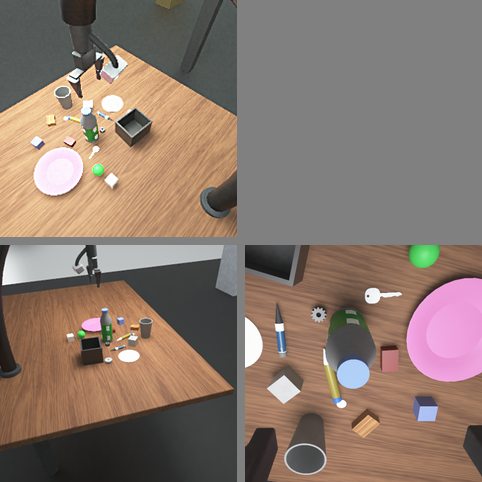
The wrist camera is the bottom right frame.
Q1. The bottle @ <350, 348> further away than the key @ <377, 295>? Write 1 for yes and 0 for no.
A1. 0

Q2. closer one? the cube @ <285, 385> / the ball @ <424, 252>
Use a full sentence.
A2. Of the ball @ <424, 252> and the cube @ <285, 385>, the one nearer the lens is the ball.

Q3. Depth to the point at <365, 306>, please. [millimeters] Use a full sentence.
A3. The distance between the lens and the point at <365, 306> is 360 mm.

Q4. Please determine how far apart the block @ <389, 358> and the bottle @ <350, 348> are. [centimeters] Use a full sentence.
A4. In the real scene, the block @ <389, 358> and the bottle @ <350, 348> are separated by 15.7 cm, point to point.

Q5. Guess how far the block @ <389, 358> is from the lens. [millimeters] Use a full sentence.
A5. Seen from the camera, the block @ <389, 358> lies at a depth of 378 mm.

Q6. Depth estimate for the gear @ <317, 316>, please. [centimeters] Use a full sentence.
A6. From the viewpoint of this photo, the gear @ <317, 316> is 34.8 cm away.

